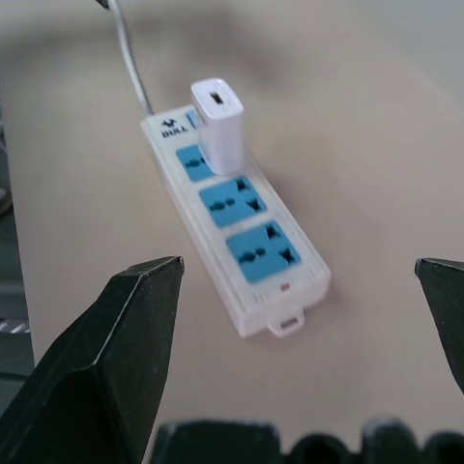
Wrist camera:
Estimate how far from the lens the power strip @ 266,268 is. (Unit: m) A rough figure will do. That's 0.21 m.
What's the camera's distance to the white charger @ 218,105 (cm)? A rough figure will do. Approximately 22 cm.
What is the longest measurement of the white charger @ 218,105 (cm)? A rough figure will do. I make the white charger @ 218,105 about 6 cm.
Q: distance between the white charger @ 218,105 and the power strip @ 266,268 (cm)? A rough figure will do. Approximately 10 cm.
